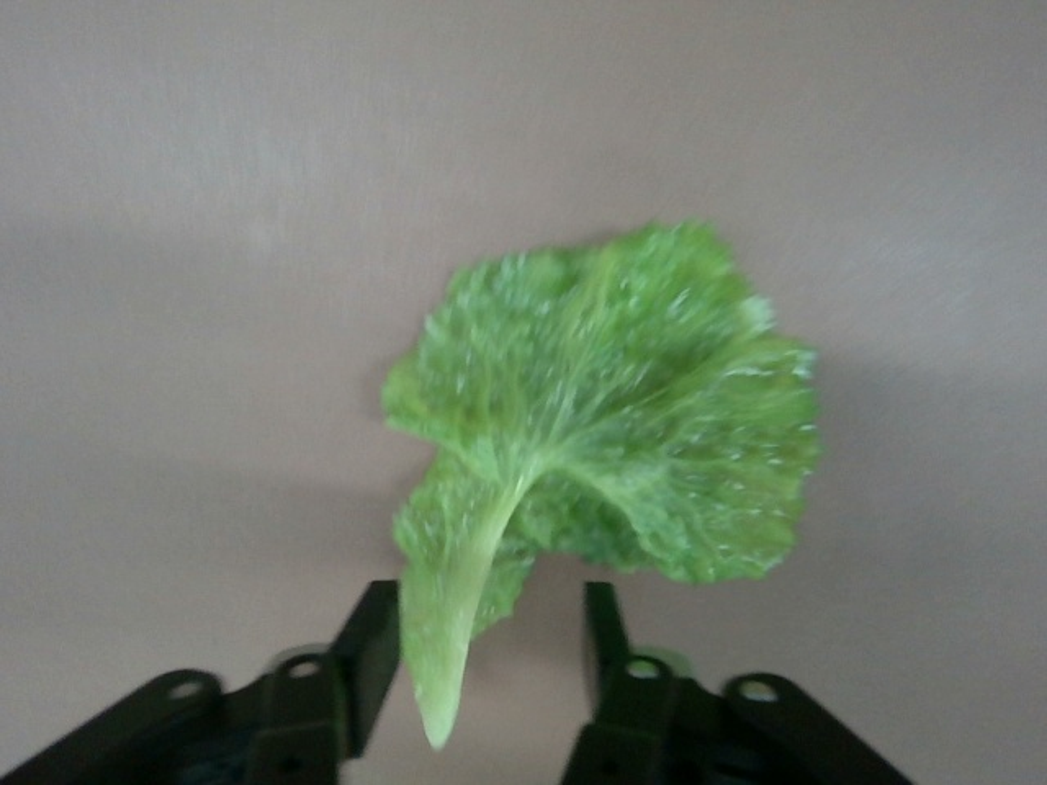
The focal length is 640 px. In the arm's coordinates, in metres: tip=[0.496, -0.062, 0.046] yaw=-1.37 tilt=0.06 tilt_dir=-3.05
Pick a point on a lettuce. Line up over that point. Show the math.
Lettuce: at (612, 401)
Where the gripper would land: (497, 574)
Offset right in the image ≈ 0.034 m
Offset up in the image ≈ 0.058 m
Image right, in the arm's axes = (cos(yaw), sin(yaw)) = (cos(-1.37), sin(-1.37)) = (0.199, -0.980)
Image up, in the arm's axes = (-sin(yaw), cos(yaw)) = (0.980, 0.199)
Move = offset right × image right + offset up × image up = 0.034 × (0.199, -0.980) + 0.058 × (0.980, 0.199) = (0.064, -0.022) m
Goal = tip + move = (0.496, -0.062) + (0.064, -0.022) = (0.560, -0.084) m
Distance to move = √(0.064² + (-0.022)²) = 0.068 m
Already lined up (within 0.02 m)? 0.068 ≥ 0.02, so no
